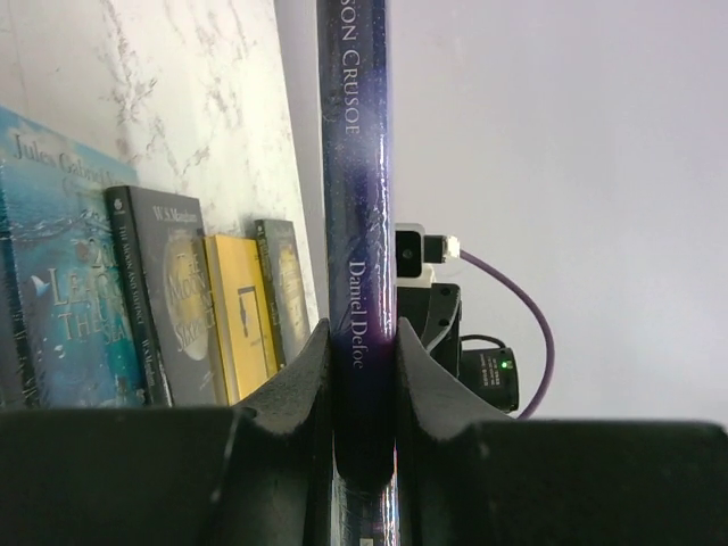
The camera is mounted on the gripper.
- Give the depth of pixel <339, 200> relative to the camera. Tell me briefly.
- The camera is 4.5 in from pixel <339, 200>.
- Let me know the depth of pixel <325, 394>. Tell me briefly.
- Its depth is about 4.3 in.
- Which one's further back, pixel <242, 261> or pixel <408, 240>? Tell me briefly.
- Pixel <242, 261> is further away.
- How far is pixel <662, 405> from me, looking through this camera? Tell me briefly.
- Approximately 30.0 in.
- What is the distance between the camera and pixel <113, 51>? Tell me briefly.
- Around 14.4 in.
- How far back from the lens is pixel <82, 274>? Tell me briefly.
- It's about 9.7 in away.
- Quick check: how far is pixel <339, 200> from pixel <325, 394>? Tell me briefly.
- 1.9 in
